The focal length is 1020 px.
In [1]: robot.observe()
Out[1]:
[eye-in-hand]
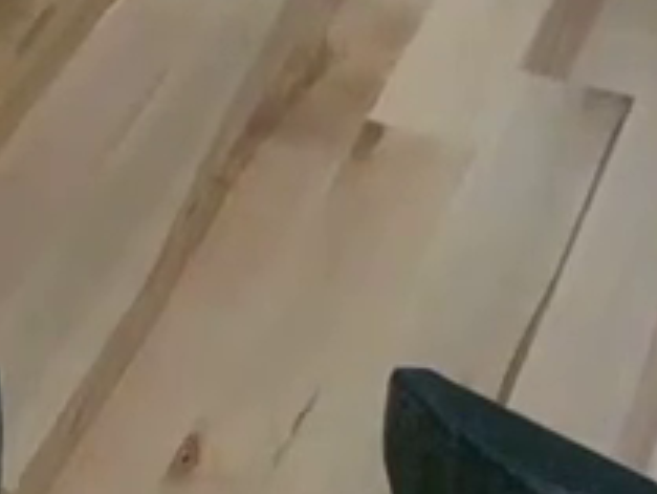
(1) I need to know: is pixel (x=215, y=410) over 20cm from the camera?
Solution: yep
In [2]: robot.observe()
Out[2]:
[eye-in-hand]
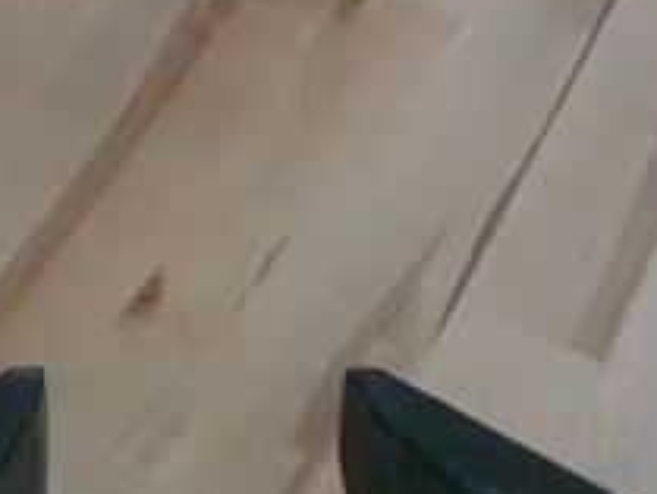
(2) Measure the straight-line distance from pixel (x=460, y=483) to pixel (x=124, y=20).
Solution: around 33.5cm
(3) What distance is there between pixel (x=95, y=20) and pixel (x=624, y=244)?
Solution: around 20.4cm
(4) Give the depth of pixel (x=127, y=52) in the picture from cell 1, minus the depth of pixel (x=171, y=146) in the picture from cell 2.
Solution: 9.1cm
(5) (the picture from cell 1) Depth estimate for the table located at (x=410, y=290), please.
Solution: around 36.9cm
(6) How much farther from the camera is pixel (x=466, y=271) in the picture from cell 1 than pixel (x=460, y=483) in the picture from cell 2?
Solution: 29.1cm
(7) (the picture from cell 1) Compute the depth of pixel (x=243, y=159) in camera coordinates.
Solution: around 40.7cm
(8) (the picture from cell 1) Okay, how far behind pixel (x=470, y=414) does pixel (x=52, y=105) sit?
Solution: around 33.2cm
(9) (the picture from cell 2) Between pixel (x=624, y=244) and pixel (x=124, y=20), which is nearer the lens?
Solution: pixel (x=624, y=244)
